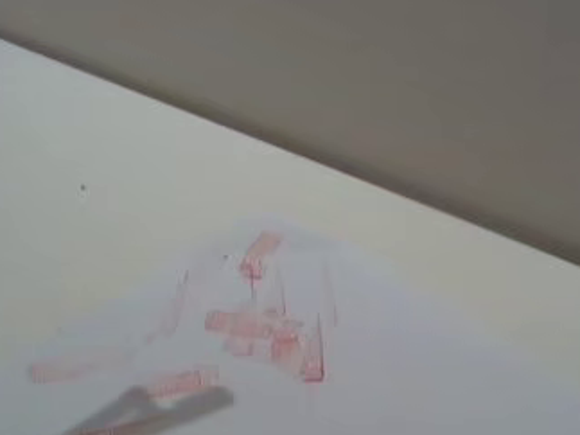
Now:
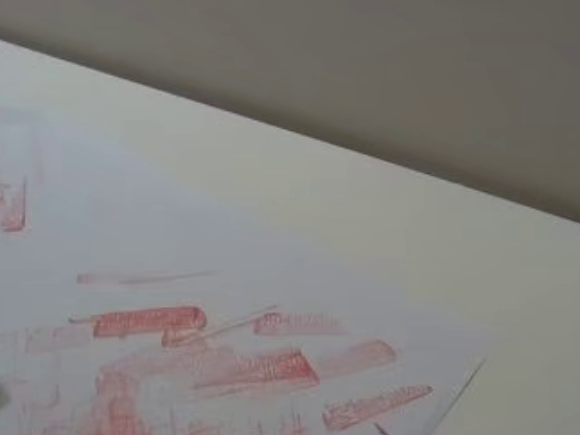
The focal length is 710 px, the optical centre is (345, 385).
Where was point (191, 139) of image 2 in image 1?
[493, 282]
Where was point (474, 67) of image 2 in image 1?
out of view
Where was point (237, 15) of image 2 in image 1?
[566, 156]
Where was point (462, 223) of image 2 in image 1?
out of view
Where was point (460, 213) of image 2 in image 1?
out of view
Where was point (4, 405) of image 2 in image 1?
out of view
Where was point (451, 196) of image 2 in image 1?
out of view
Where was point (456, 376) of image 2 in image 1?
out of view
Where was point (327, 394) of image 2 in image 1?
out of view
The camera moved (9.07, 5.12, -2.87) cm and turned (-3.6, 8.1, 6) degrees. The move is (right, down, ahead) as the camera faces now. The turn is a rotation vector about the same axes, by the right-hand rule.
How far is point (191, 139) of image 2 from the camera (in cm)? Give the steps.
Match in image 1: (493, 282)
Lens distortion: small
Without the rotation = (493, 282) rotated by (3.6, -8.1, -6) degrees = (378, 229)
Shift in x = 378 - 191 = 187 px
Pixels from centre = 378 - 345 = 33 px
Depth = (focal length * move right - pixels from centre * move ahead) / shift = (710 * 9.07 - 33 * (-2.87)) / 187 = (6439.7 - (-94.71)) / 187 = 6534.41 / 187 = 34.9 cm
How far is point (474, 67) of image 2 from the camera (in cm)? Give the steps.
Match in image 1: out of view, so can't triangulate
Estimated depth ~ 30.0 cm
